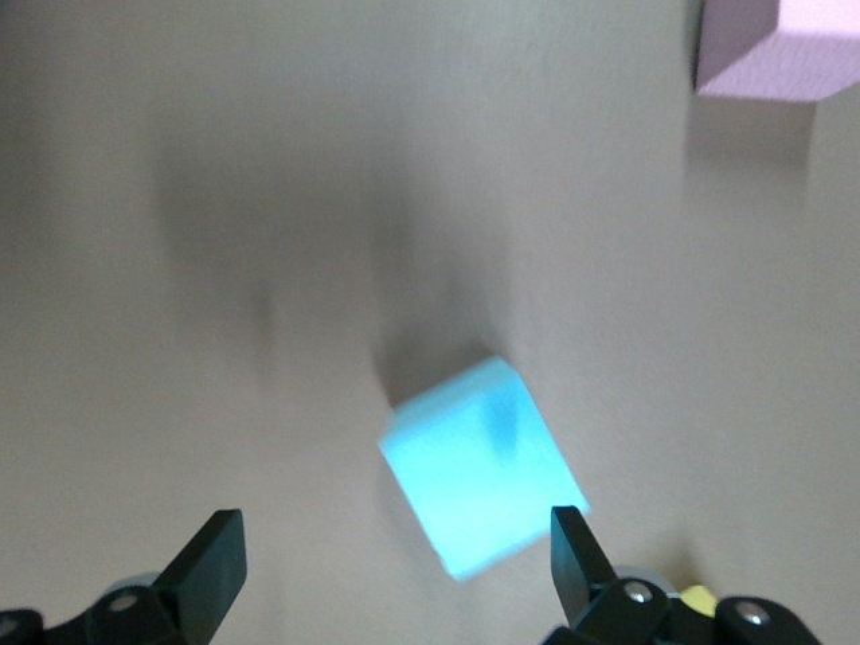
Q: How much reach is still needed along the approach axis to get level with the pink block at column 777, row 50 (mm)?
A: 60 millimetres.
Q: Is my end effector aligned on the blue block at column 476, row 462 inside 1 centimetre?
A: Nope.
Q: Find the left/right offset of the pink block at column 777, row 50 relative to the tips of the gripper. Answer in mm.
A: 149 millimetres to the right.
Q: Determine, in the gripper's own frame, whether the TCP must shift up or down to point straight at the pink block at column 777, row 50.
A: Up.
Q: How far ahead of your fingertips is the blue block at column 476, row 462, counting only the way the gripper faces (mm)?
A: 25 millimetres.
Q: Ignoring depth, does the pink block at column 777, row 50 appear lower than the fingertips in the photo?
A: Nope.
